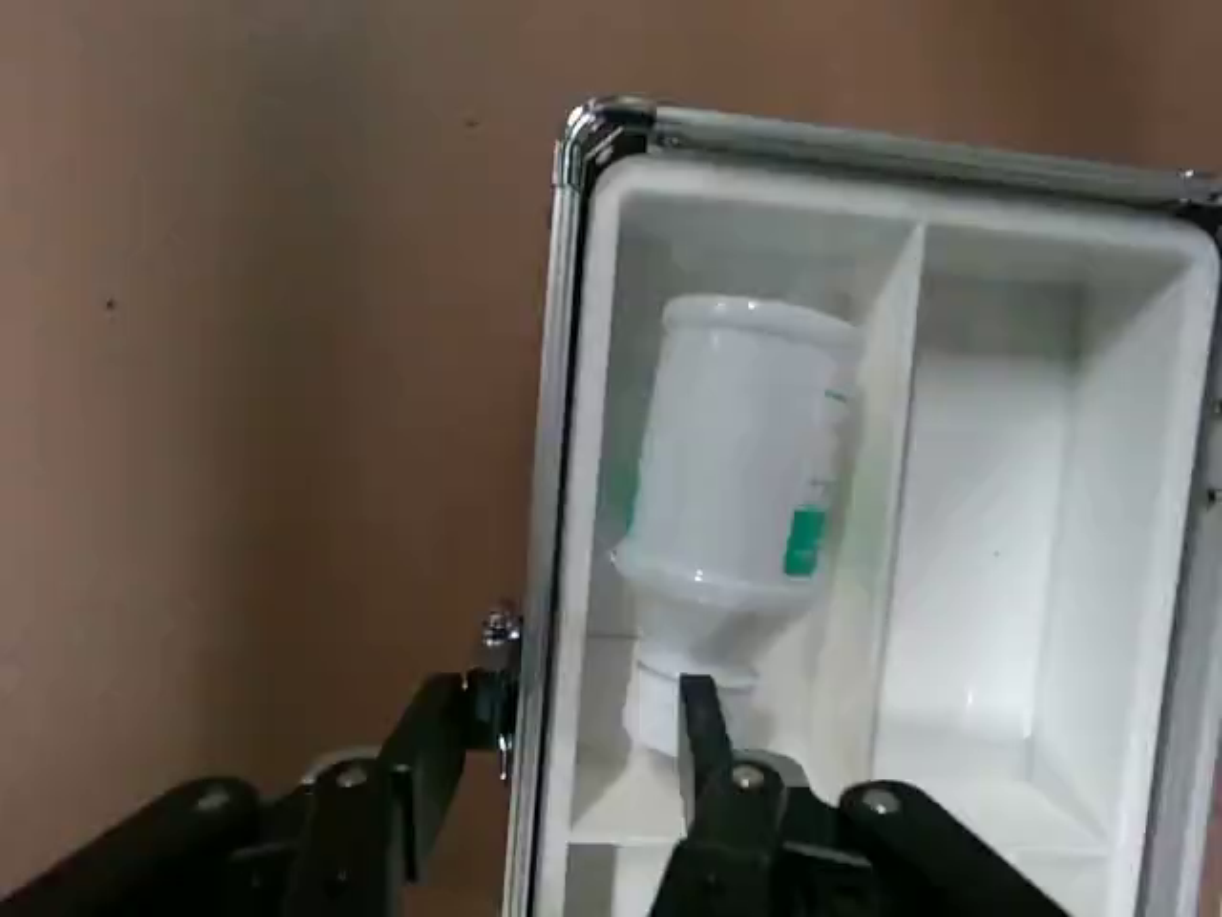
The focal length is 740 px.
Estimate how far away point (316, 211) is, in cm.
25.6
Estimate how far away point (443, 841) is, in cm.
27.6
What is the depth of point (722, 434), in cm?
15.2
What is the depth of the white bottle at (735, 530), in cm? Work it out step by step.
Real size ≈ 4.3 cm
Edge pixels: (633, 508), (823, 549)
Size in pixels = √((823 − 633)² + (549 − 508)²) = 194 px
Depth = focal length × real size ÷ size in pixels = 740 × 4.3 ÷ 194 = 16.4 cm
